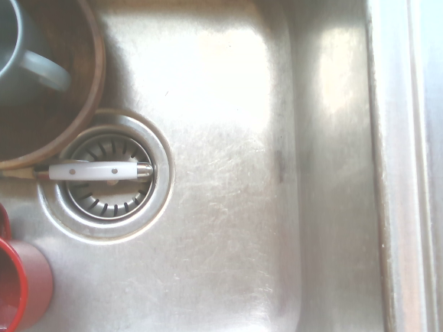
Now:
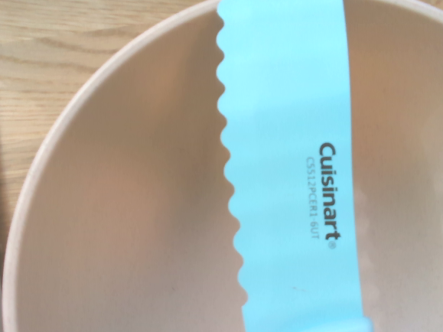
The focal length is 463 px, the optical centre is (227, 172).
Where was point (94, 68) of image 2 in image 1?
out of view
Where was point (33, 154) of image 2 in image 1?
out of view
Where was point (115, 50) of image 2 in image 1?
out of view
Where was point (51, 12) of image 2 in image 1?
out of view
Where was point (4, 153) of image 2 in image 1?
out of view
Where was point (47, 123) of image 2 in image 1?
out of view
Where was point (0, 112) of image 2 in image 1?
out of view
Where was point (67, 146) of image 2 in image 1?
out of view
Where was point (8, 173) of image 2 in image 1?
out of view
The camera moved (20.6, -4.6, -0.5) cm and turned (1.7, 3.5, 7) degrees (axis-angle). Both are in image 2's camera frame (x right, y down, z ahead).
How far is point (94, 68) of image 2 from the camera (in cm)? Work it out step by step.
Match in image 1: out of view, so can't triangulate
Estimated depth ≈ 22.5 cm
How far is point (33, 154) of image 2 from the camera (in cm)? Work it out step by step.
Match in image 1: out of view, so can't triangulate
Estimated depth ≈ 21.9 cm
